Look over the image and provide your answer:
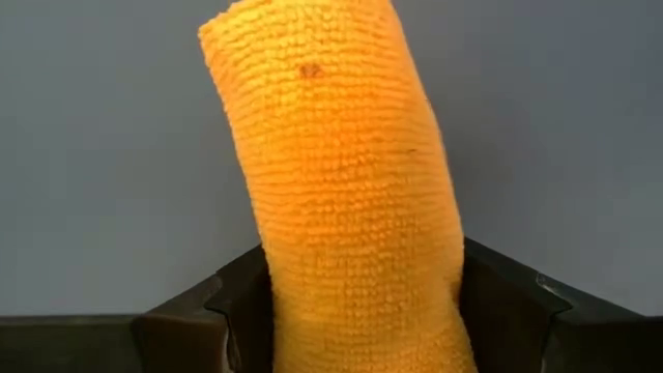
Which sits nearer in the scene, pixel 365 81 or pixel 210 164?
pixel 365 81

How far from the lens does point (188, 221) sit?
0.11 metres

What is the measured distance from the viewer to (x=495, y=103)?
0.335 feet

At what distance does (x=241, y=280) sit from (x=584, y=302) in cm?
6.7

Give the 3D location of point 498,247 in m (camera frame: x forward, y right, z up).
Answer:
(0.112, 0.055, -0.019)

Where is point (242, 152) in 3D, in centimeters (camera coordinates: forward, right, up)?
(7.4, -2.0, 0.8)

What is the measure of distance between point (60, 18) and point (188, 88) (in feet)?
0.14

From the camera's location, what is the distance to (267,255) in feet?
0.26

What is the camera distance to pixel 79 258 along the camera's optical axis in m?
0.12

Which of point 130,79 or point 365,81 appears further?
point 130,79

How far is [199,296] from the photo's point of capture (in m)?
0.07

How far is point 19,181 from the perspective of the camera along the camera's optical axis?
0.11m

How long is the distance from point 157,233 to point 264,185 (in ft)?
0.20

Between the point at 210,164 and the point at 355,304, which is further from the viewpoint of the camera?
the point at 210,164

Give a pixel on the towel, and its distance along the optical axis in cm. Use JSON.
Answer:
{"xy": [343, 155], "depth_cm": 6.9}

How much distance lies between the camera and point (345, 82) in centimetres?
6.8

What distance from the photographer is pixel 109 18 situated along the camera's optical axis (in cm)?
10.1

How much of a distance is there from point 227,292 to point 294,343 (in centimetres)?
2.2
